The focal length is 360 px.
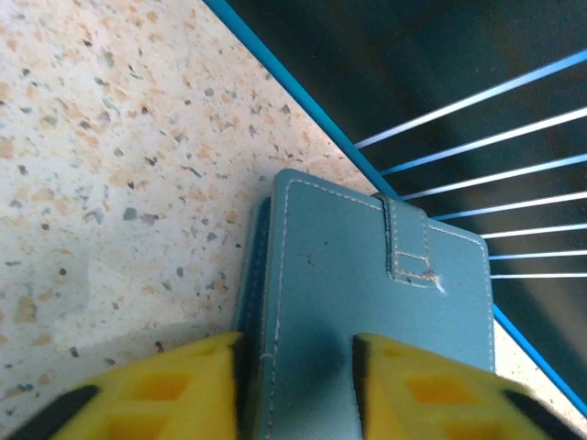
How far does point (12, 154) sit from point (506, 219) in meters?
0.171

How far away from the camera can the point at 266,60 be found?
0.382ft

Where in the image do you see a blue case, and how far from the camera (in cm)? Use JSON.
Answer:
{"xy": [367, 276], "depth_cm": 10.6}

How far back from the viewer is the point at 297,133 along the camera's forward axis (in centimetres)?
12.0

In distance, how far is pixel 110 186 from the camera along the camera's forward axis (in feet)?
0.273

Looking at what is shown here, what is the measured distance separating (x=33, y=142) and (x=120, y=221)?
24 millimetres

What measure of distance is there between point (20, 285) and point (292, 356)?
0.198ft

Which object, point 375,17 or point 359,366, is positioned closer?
point 359,366

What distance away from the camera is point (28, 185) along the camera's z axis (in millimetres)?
74

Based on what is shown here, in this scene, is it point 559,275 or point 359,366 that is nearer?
point 359,366

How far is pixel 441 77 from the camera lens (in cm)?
11.3

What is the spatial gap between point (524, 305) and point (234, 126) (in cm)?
19.5

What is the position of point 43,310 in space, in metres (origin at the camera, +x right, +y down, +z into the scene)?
(-0.052, 0.019, 0.073)

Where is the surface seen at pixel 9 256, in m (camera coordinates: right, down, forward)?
(-0.057, 0.007, 0.071)

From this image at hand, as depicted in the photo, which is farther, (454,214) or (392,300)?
(454,214)

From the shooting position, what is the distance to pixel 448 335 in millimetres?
122

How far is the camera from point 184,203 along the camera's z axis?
94 mm

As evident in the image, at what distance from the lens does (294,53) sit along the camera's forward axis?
0.125 m
